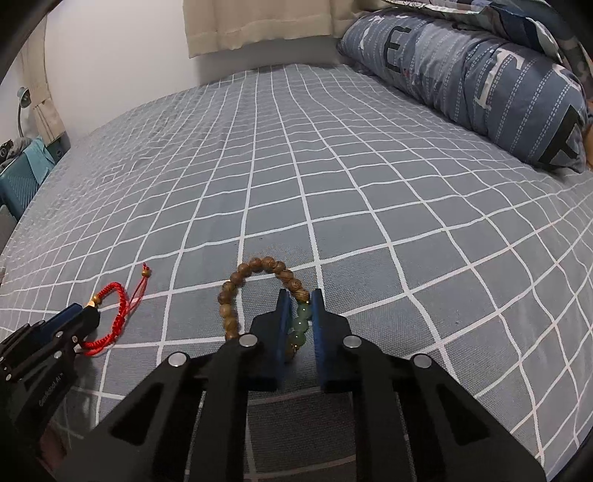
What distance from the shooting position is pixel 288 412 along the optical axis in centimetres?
7.8

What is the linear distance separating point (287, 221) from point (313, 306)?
0.266ft

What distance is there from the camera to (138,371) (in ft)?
0.288

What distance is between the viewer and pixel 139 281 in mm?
136

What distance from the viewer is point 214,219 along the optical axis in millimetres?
181

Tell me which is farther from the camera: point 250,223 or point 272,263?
point 250,223

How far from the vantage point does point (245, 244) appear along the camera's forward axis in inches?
6.06

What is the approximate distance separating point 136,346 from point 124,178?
345 millimetres

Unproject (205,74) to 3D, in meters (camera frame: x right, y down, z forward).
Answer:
(-0.393, -0.679, 0.680)

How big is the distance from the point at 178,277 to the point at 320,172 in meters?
0.164

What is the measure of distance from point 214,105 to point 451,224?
0.665 m

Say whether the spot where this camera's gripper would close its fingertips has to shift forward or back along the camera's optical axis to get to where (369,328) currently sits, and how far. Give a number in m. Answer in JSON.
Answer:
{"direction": "back", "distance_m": 0.025}

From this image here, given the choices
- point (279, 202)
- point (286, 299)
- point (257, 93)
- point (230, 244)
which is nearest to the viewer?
point (286, 299)

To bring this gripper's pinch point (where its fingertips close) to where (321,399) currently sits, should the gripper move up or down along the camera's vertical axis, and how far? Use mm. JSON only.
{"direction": "down", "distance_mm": 32}

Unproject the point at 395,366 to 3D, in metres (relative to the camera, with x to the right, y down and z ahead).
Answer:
(0.032, 0.044, 0.067)

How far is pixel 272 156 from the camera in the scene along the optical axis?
0.268 m

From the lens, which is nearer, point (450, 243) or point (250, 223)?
point (450, 243)

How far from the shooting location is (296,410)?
78mm

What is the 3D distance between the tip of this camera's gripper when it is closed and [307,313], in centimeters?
1.6

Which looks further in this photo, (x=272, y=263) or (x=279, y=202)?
(x=279, y=202)

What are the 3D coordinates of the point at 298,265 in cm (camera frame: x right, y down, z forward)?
(-0.2, 1.4, 13.7)

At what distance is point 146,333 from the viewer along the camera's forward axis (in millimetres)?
106

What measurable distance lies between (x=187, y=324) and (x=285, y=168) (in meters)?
0.182

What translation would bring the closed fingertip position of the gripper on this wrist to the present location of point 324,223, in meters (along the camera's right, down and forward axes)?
(0.015, -0.050, 0.034)

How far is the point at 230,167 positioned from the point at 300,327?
21.8cm

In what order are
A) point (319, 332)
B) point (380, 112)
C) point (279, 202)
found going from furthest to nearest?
point (380, 112) → point (279, 202) → point (319, 332)

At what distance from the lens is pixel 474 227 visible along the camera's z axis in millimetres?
142
